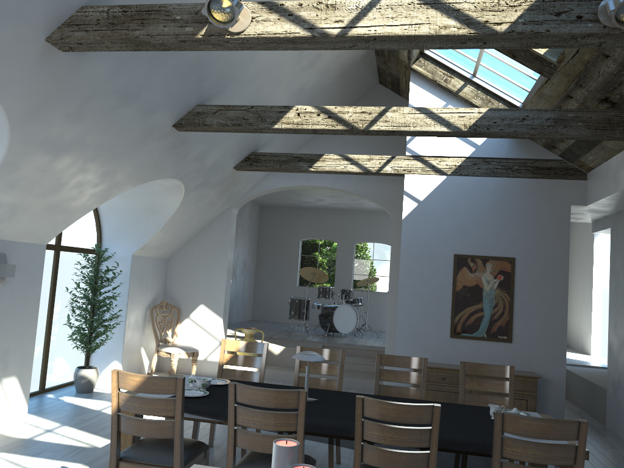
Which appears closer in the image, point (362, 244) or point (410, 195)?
point (410, 195)

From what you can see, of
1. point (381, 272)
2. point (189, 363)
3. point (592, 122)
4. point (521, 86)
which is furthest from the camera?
point (381, 272)

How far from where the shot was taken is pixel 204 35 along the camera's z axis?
340 cm

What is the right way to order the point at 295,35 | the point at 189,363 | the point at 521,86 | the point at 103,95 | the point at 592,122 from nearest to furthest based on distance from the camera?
1. the point at 295,35
2. the point at 103,95
3. the point at 592,122
4. the point at 521,86
5. the point at 189,363

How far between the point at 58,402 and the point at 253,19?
16.9 ft

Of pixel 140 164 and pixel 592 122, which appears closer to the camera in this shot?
pixel 592 122

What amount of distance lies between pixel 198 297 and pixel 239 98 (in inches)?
151

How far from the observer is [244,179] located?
814 centimetres

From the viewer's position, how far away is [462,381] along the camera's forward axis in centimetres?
478

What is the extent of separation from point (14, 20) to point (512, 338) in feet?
19.7

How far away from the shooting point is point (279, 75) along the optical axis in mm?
6144

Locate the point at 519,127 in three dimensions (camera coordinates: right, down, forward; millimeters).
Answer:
(1895, -971, 4935)

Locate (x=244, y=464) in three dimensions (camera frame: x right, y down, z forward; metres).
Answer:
(-0.41, 1.40, 3.28)

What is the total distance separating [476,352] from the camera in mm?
6674

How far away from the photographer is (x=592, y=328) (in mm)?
10902

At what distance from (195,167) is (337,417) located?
4.06 meters

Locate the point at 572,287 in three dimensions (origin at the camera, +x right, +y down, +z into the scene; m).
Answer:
(5.94, 1.23, 12.33)

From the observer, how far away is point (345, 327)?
36.4 ft

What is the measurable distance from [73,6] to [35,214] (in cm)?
242

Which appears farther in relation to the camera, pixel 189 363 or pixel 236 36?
pixel 189 363

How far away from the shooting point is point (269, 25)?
332 centimetres

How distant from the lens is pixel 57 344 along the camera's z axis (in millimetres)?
6982

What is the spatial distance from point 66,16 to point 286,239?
10.4 meters
